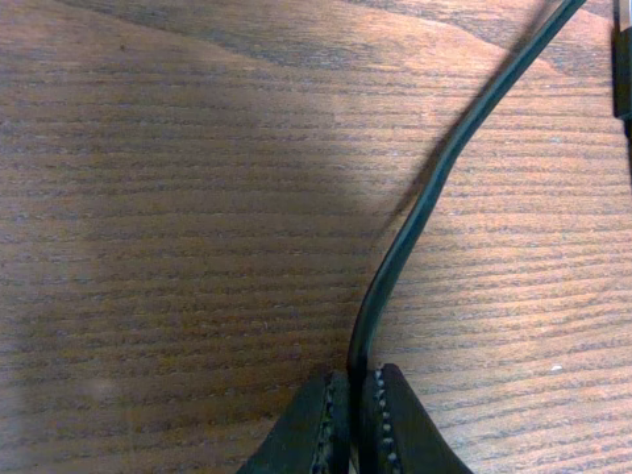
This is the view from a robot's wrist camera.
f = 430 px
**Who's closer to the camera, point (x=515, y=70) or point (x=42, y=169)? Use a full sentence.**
When point (x=515, y=70) and point (x=42, y=169) are compared by distance to the camera, the closer is point (x=42, y=169).

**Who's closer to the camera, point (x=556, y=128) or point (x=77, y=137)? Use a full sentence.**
When point (x=556, y=128) and point (x=77, y=137) are compared by distance to the camera, the closer is point (x=77, y=137).

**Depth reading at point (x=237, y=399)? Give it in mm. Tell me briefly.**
The depth of point (x=237, y=399) is 95 mm.

